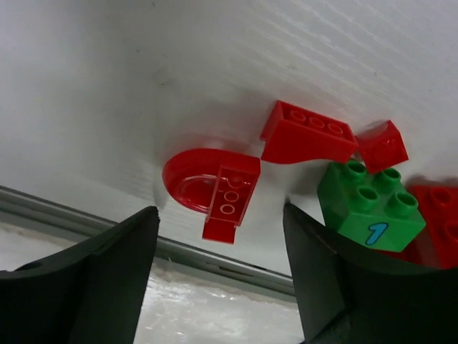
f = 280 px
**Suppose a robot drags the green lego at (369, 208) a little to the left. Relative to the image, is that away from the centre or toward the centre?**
Toward the centre.

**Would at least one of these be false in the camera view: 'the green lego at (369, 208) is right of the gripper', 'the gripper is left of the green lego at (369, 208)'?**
No.

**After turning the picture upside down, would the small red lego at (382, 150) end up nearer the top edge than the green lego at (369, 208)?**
No.

